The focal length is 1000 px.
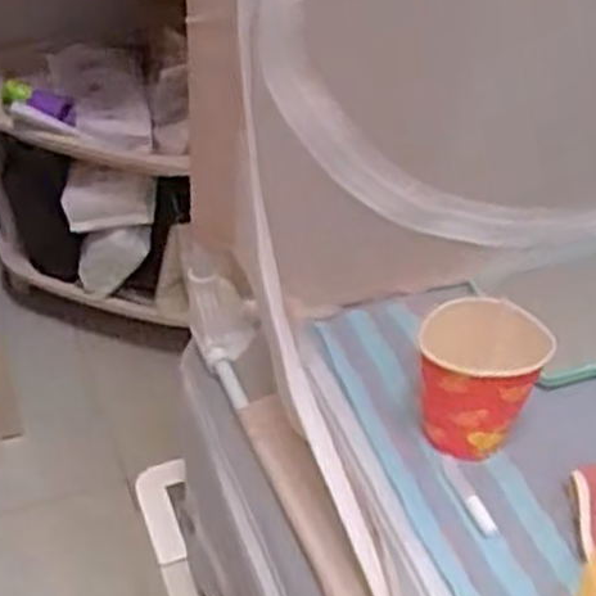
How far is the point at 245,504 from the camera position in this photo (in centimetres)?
63.8

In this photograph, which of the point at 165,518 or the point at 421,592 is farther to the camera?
the point at 165,518

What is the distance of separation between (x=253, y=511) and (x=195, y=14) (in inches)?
11.78

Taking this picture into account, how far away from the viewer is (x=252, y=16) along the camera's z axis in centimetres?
55.0

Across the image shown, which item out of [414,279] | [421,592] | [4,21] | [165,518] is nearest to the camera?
[421,592]

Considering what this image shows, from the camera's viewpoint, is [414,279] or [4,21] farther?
[4,21]

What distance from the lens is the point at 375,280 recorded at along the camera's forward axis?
0.692 metres

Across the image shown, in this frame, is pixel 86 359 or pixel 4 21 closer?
pixel 4 21

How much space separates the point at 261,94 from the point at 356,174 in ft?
0.318

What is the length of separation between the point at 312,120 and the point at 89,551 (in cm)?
73.6

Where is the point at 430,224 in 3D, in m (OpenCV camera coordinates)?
(0.094, -0.052, 0.707)

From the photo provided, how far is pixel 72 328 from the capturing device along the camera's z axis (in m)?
1.443

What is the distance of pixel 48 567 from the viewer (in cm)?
116.8

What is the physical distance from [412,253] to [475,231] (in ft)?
0.204

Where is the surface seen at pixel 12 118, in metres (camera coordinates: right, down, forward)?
(-0.336, -0.210, 1.198)

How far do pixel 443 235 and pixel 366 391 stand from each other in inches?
6.04

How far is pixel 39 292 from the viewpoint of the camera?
141.2cm

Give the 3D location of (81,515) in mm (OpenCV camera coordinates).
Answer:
(-255, 257, 1183)

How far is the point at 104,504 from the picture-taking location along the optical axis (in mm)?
1183

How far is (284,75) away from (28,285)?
36.59 inches

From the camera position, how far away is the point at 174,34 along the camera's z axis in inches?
49.15

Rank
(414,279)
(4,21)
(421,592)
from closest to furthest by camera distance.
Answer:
(421,592), (414,279), (4,21)

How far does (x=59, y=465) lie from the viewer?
1.241 m
